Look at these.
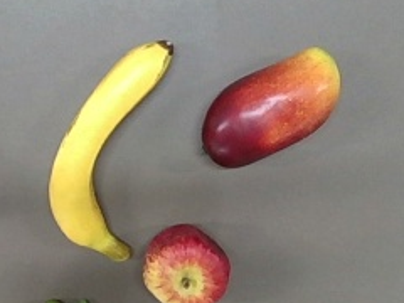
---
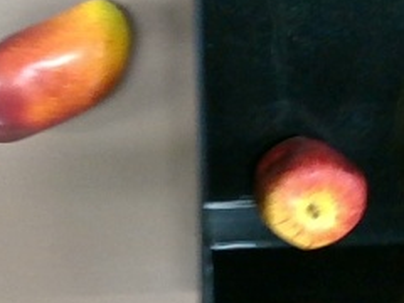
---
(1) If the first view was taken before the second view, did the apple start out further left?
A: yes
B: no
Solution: A
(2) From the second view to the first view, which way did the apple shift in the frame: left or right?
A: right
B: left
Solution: B
